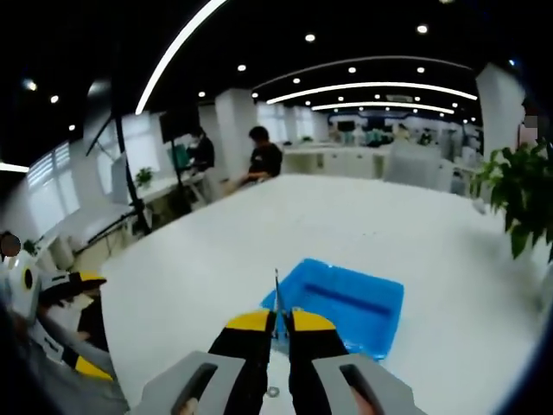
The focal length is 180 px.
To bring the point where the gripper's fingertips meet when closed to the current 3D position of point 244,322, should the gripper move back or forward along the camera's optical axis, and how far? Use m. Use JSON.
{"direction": "back", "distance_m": 0.043}

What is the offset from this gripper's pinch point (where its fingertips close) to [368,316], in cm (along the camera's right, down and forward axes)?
(13.3, 8.5, 10.3)

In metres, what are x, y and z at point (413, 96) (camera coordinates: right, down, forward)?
(3.591, -3.303, 3.028)

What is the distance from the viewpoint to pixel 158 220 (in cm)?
196.5

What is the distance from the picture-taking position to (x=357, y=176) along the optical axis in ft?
7.884

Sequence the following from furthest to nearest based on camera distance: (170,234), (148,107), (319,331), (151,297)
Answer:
(148,107)
(170,234)
(151,297)
(319,331)

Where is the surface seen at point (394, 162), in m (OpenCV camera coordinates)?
(0.899, -0.451, 1.172)

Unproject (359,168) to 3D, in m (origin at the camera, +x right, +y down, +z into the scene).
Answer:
(1.126, -0.729, 2.336)

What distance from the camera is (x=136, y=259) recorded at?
17.85 inches

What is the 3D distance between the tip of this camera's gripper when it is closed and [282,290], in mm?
140

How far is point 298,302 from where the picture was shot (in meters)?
0.281

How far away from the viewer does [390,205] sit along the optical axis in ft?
1.891

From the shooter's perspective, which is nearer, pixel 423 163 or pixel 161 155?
pixel 423 163

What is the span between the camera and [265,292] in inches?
12.39

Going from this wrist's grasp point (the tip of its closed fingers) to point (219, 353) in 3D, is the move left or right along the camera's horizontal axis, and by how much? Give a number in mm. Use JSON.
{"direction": "left", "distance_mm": 28}

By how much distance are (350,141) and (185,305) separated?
5375 millimetres

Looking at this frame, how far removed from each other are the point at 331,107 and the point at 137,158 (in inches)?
217.17

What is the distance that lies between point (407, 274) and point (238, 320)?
13.52 inches

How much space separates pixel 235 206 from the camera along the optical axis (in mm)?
764

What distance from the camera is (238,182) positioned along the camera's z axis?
2.233 meters

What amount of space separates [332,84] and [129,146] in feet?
16.236

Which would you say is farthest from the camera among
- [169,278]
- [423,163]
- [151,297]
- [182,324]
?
[423,163]

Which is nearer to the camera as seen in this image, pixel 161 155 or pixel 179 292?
pixel 179 292

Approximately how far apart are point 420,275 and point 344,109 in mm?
5857

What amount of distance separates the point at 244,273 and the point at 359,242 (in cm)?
27.7

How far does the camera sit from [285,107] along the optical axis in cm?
505.2

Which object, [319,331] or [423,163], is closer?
[319,331]
